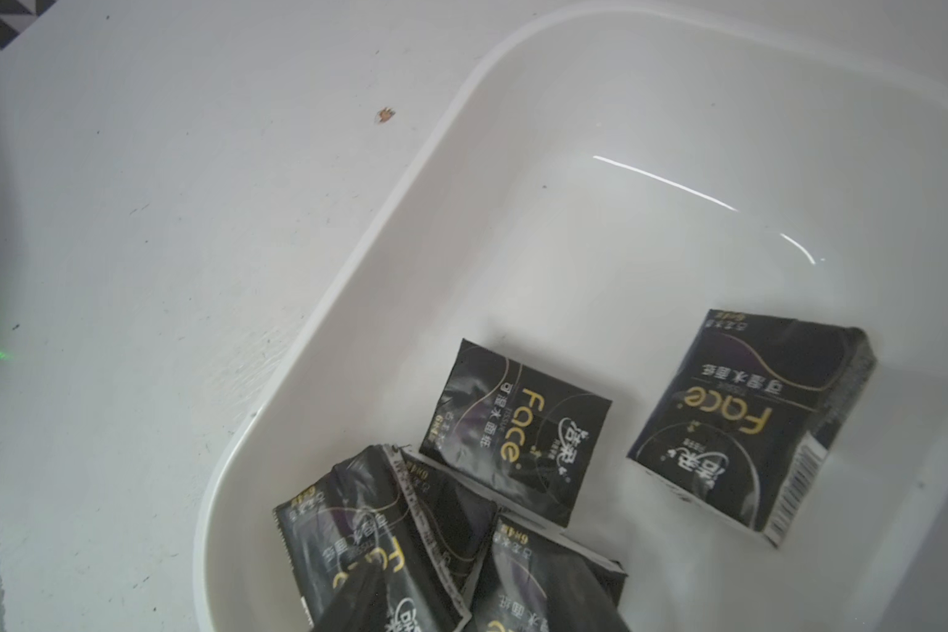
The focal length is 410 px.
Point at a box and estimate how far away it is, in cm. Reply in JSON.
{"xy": [760, 396], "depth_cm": 13.2}
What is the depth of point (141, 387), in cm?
24.6
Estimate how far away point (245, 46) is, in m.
0.296
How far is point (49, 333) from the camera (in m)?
0.280
